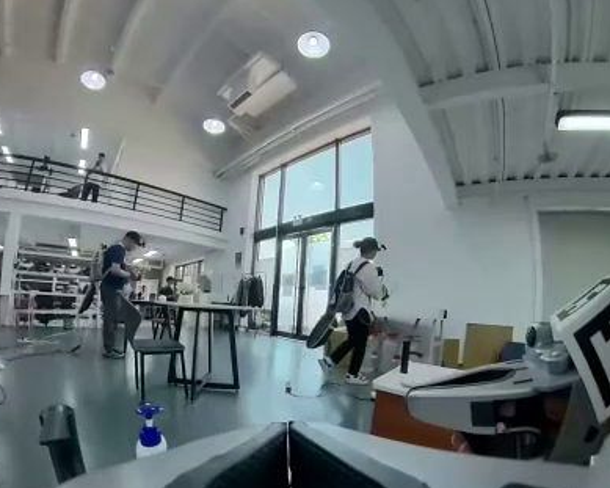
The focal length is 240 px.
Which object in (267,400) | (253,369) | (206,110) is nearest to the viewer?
(267,400)

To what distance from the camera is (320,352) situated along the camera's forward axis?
3698 millimetres

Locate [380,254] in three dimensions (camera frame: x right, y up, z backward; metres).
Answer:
(1.209, -0.151, -3.787)

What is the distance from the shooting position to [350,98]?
4284 mm

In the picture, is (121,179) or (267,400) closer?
(267,400)

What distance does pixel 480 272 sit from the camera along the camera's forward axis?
2.871 m

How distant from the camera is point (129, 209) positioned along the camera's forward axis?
468.7 cm

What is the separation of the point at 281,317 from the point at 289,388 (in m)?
3.207

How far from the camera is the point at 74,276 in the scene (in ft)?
12.284

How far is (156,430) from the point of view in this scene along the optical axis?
21.3 cm

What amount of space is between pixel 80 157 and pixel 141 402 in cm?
681.4

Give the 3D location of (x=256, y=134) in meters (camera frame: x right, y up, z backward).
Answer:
(-1.191, 2.874, -6.027)

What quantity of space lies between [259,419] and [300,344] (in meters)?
3.120

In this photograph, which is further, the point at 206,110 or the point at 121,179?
the point at 206,110

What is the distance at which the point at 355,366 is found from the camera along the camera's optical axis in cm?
237.0

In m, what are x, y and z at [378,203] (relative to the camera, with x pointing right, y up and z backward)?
(1.233, 0.706, -4.029)

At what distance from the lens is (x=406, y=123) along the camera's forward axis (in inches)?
77.52

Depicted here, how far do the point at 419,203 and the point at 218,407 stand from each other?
375.1 cm

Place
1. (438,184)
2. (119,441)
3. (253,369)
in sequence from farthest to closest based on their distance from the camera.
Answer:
(438,184)
(253,369)
(119,441)

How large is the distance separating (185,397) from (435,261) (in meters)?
3.485

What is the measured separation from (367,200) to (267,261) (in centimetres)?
268.5

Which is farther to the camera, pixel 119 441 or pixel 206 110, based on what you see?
pixel 206 110

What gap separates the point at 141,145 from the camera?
5315 millimetres
